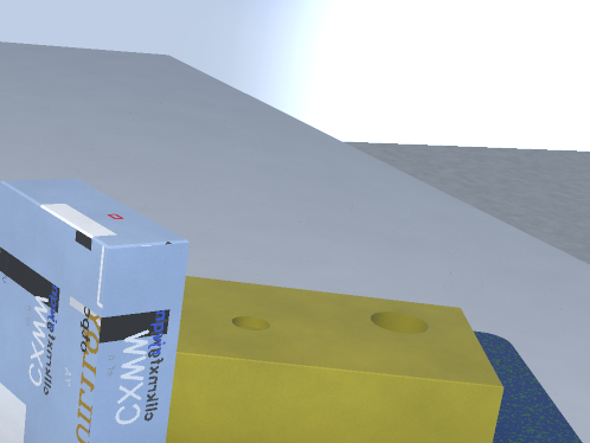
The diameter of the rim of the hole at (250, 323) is 0.018 m.
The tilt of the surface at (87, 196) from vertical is 90 deg.
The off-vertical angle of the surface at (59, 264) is 0 deg.
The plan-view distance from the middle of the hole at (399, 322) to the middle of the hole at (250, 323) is 0.079 m.
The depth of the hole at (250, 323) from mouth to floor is 0.005 m.
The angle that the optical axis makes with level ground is 15 deg.
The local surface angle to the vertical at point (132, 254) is 0 deg.
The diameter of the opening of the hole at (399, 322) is 0.030 m.
